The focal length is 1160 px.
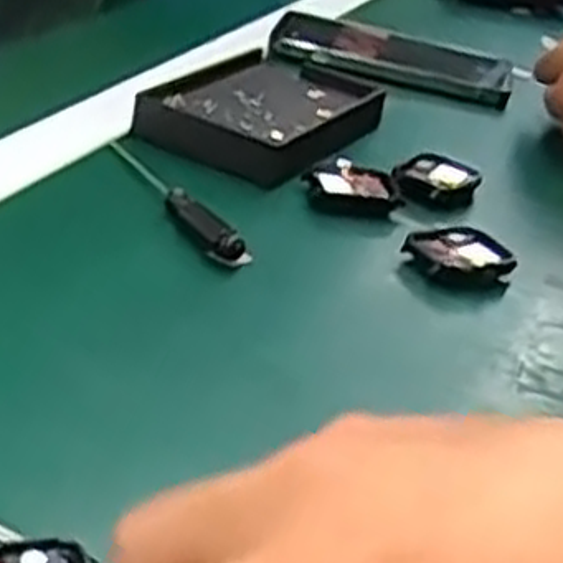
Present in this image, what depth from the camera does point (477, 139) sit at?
0.745 meters

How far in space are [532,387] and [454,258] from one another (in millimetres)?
91

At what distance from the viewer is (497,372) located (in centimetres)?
47.4

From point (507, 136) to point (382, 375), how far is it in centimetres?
33.4

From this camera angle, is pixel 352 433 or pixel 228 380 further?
pixel 228 380

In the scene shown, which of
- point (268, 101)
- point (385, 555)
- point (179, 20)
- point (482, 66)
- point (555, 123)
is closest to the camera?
point (385, 555)

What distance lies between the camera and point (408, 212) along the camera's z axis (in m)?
0.589

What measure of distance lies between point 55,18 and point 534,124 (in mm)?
1119

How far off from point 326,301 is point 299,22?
36.4cm

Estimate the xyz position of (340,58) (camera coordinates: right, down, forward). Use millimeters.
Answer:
(40, -149, 773)

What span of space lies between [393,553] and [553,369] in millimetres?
278

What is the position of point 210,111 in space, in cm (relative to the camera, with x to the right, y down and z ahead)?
(-3.9, -9.3, 62.9)

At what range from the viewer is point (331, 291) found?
51.3 centimetres

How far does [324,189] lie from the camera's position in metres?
0.588

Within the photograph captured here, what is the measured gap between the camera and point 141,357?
1.506 feet

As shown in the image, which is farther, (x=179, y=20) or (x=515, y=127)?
(x=179, y=20)

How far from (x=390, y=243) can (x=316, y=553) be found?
34.8 cm

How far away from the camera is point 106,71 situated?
181.9cm

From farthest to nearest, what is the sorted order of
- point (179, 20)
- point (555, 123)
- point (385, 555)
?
point (179, 20) > point (555, 123) > point (385, 555)

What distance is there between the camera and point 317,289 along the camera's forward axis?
1.668 feet

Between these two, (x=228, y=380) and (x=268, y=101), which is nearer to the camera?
(x=228, y=380)

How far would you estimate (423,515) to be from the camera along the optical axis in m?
0.229

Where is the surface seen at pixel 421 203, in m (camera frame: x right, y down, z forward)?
(0.071, -0.039, 0.593)
